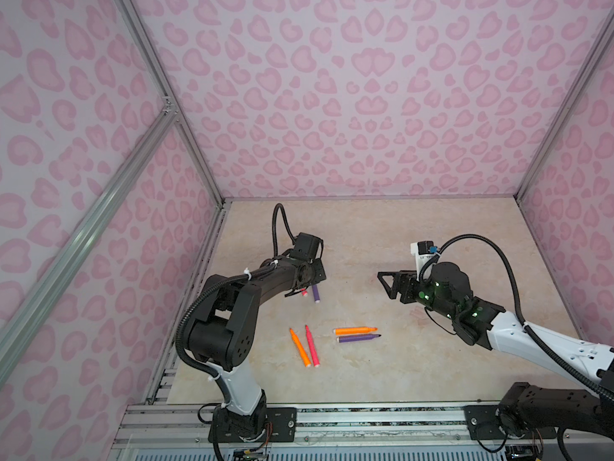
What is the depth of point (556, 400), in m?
0.56
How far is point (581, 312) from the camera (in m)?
0.96
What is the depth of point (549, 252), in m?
1.11
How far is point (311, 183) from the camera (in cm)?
121.8
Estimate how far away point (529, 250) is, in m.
1.07
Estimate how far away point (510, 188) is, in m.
1.25
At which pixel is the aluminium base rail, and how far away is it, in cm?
(428, 425), 75.7 cm
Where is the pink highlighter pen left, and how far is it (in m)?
(310, 340), 0.874 m
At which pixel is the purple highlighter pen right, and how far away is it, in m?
(342, 339), 0.878 m
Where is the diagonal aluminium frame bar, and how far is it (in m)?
(128, 169), 0.752 m
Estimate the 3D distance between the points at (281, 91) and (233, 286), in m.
0.65
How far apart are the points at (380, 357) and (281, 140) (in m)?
0.75
